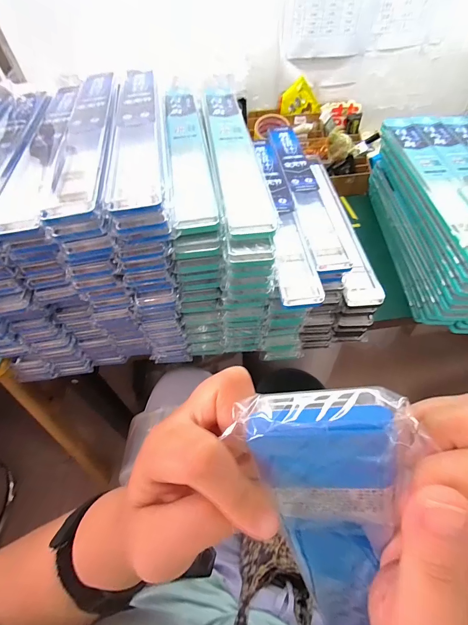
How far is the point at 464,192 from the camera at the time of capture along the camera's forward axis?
0.524 m

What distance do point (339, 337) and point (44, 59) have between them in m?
0.783

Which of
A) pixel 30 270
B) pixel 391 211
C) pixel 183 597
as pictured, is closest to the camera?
pixel 183 597

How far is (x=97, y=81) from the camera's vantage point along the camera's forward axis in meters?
0.539

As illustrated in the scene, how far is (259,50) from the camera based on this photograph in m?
0.727

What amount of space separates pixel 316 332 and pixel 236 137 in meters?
0.331

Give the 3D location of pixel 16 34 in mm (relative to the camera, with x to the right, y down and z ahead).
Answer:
(-398, -509, 579)

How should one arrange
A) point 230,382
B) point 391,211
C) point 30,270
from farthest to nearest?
point 391,211, point 30,270, point 230,382

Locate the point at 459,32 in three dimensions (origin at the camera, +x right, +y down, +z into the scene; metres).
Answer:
(0.523, -0.648, 0.732)

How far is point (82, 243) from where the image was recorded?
1.107 feet

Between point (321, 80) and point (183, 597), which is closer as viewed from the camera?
point (183, 597)

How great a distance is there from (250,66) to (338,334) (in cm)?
66.1

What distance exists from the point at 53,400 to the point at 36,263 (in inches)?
24.03

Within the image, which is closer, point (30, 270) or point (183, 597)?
point (183, 597)

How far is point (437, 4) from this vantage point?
0.702m

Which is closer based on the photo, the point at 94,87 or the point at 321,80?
the point at 94,87

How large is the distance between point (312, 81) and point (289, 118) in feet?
0.319

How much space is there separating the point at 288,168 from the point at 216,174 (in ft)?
0.699

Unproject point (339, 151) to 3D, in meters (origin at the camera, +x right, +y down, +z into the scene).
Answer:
(0.265, -0.402, 0.790)

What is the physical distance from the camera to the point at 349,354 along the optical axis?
1.357 meters

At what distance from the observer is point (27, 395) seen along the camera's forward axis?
77.6cm

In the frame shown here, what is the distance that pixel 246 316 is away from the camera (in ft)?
1.482

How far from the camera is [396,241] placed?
0.643m
